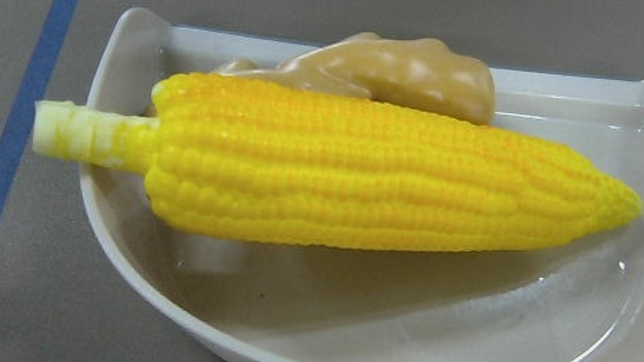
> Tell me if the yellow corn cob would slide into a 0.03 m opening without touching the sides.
No
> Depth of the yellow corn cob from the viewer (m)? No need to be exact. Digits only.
0.18
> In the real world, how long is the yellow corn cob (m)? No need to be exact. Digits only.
0.21
